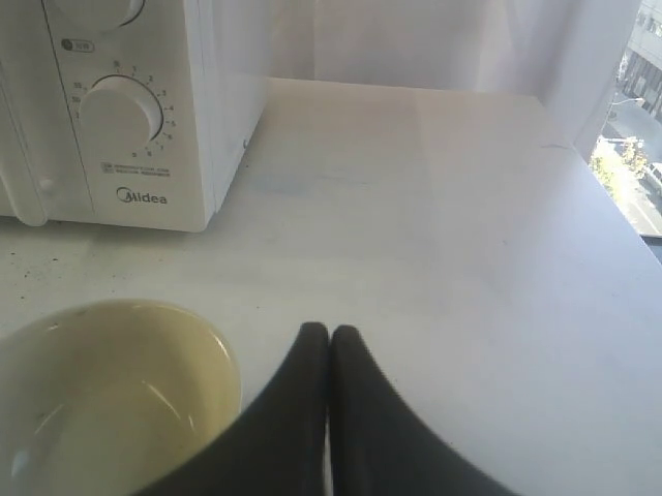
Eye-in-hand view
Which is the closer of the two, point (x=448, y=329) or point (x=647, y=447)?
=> Point (x=647, y=447)
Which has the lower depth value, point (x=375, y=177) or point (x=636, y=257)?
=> Point (x=636, y=257)
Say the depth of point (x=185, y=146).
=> 34.4 cm
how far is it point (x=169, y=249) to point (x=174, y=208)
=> 4.4 cm
